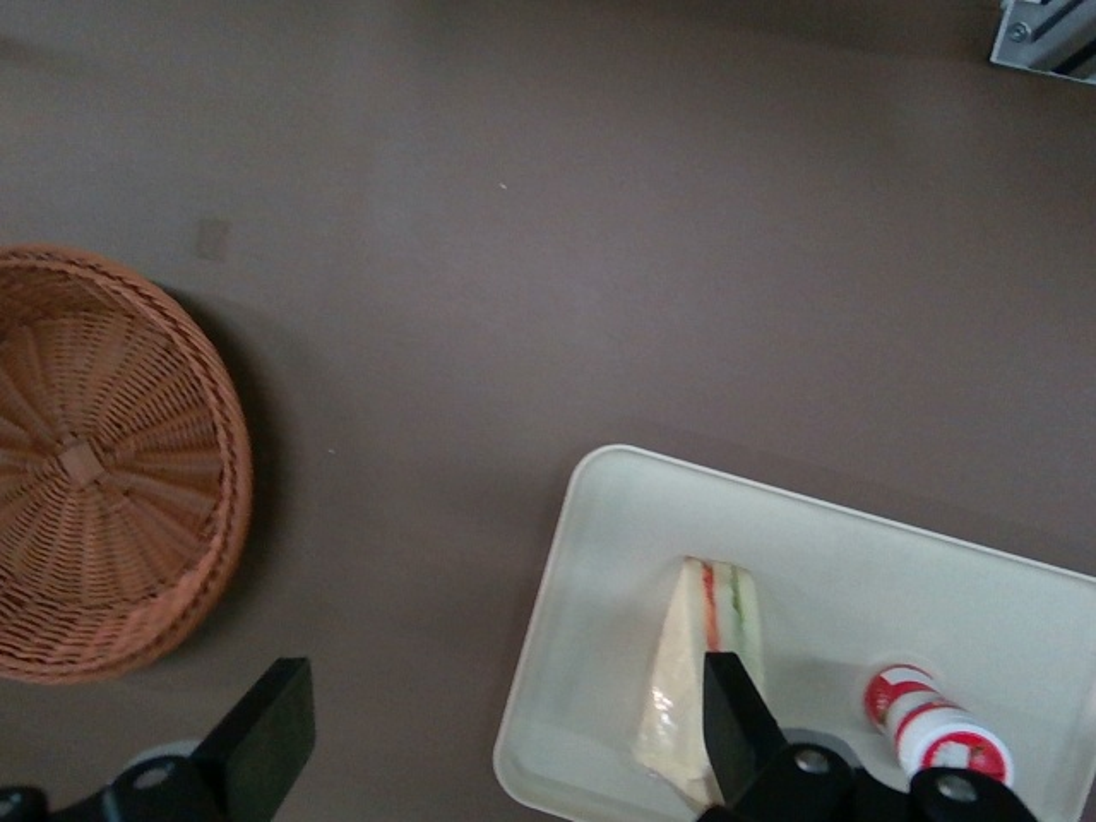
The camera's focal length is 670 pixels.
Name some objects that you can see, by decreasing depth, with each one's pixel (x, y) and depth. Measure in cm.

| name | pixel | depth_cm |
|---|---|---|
| brown wicker basket | [125, 476] | 48.1 |
| white plastic tray | [843, 593] | 44.7 |
| wrapped sandwich | [713, 605] | 41.6 |
| red and white bottle | [925, 728] | 36.2 |

